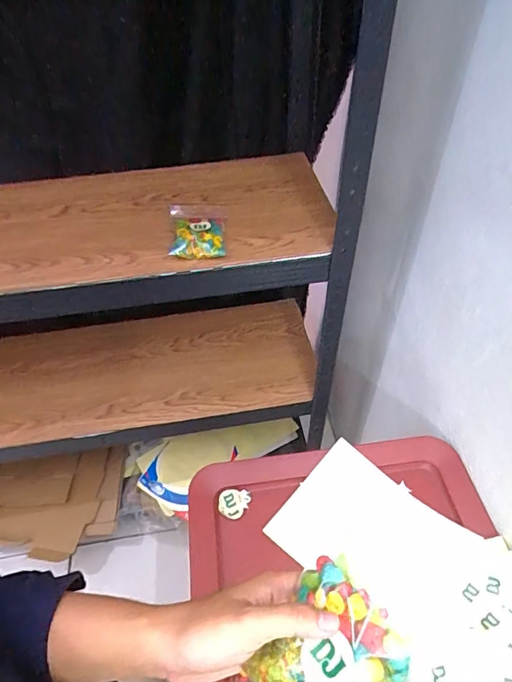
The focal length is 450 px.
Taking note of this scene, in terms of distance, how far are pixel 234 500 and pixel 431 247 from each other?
0.448m

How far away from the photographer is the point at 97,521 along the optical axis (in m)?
1.163

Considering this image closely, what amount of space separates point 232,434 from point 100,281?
26.12 inches

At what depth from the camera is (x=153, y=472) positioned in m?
1.152

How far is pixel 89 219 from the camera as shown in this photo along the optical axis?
2.349 ft

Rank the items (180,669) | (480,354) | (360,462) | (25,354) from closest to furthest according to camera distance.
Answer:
(180,669)
(480,354)
(360,462)
(25,354)

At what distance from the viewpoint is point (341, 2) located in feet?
2.063

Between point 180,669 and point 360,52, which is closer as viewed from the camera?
point 180,669

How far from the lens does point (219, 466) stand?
61.0 centimetres

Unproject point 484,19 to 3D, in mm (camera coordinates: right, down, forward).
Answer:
(229, -323, 451)

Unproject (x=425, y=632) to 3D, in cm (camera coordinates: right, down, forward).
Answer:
(18.3, 31.4, 48.3)

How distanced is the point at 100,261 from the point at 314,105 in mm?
452

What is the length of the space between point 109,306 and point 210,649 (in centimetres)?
48.9

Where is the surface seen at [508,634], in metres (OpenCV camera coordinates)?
(0.269, 0.313, 0.477)

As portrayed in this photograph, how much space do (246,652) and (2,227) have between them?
2.224 feet

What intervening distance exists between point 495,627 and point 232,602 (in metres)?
0.386

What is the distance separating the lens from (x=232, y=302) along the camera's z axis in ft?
3.672

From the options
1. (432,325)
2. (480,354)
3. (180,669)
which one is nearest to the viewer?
(180,669)

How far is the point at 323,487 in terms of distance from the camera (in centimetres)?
59.5

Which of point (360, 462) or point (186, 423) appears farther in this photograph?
point (186, 423)

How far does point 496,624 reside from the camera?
48.6 centimetres

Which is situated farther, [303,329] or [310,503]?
[303,329]

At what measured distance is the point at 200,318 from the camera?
1083 millimetres
